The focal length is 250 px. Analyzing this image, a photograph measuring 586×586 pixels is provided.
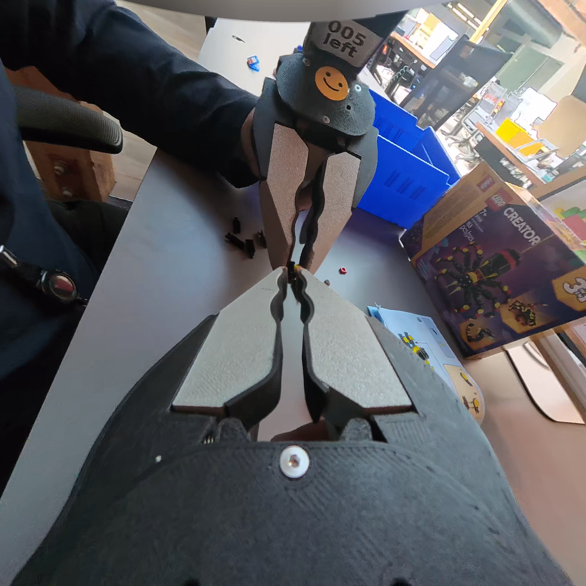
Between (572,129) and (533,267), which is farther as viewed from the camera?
(572,129)

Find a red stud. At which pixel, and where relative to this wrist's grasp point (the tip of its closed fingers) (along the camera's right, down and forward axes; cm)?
[342, 270], offset (6.0, -1.3, 14.4)

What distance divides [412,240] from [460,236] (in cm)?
7.1

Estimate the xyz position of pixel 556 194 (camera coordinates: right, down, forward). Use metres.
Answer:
(0.345, -0.129, 0.322)

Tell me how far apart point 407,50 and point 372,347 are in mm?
4689

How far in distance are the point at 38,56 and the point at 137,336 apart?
0.982ft

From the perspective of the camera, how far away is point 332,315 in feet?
0.316

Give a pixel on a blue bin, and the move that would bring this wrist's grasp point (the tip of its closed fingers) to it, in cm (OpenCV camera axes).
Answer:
(403,171), offset (15.2, -15.3, 18.5)

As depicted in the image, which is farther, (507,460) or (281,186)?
(507,460)

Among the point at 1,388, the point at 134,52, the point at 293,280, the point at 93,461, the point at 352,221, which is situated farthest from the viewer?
the point at 352,221

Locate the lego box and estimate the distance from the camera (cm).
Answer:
(494,269), 27.6 cm

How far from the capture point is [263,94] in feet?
0.523

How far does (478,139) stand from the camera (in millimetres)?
4546

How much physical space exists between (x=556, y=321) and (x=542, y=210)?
0.401 feet

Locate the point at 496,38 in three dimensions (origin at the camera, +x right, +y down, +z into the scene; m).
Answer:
(4.115, -5.146, 4.973)

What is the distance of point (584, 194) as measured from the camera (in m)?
0.305

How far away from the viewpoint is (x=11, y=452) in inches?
7.38

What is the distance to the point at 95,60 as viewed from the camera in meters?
0.241

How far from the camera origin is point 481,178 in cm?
29.4

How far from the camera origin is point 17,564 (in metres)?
0.106
